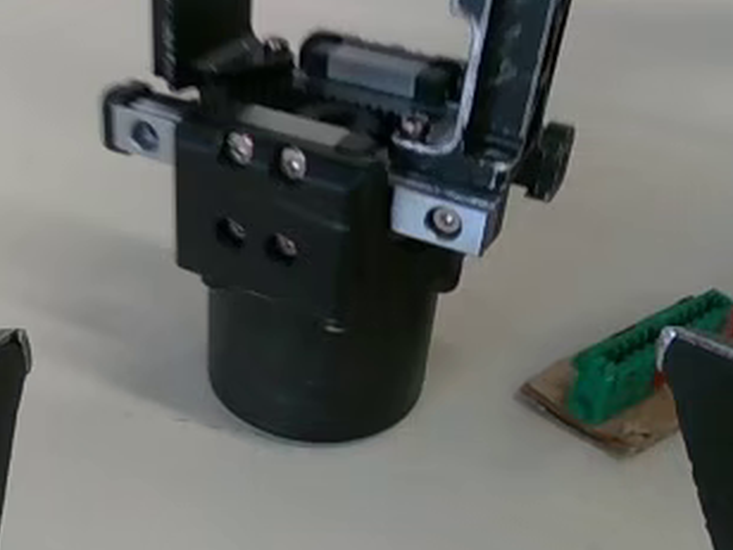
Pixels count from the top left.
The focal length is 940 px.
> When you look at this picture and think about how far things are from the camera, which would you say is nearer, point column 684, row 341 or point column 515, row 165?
Point column 684, row 341
